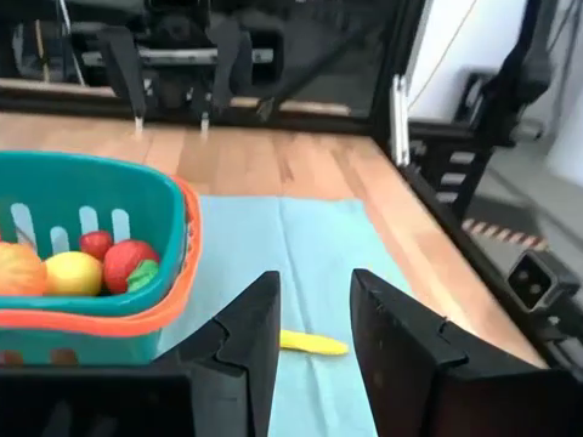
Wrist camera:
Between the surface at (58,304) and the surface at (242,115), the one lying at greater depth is the surface at (242,115).
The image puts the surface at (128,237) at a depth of thirteen inches.
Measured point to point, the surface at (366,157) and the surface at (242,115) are nine inches apart.
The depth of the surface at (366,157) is twenty-six inches.
